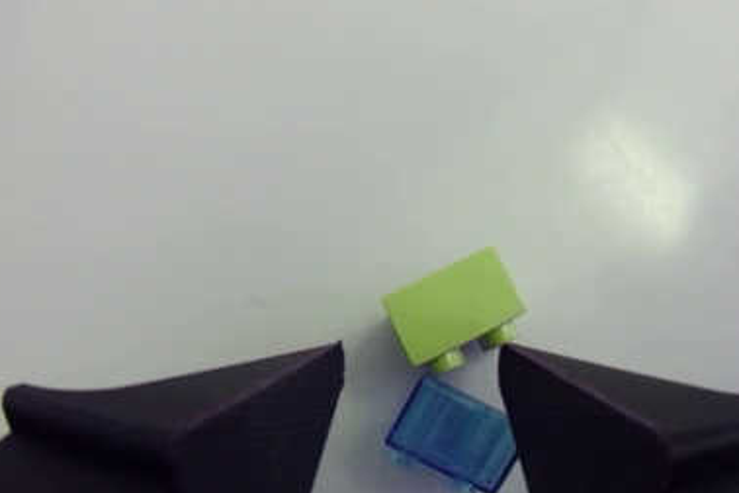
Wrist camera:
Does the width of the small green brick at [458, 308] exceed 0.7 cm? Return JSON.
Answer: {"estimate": true}
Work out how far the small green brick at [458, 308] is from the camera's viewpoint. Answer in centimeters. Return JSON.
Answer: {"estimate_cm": 10.8}
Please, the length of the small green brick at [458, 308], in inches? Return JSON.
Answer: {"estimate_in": 1.2}
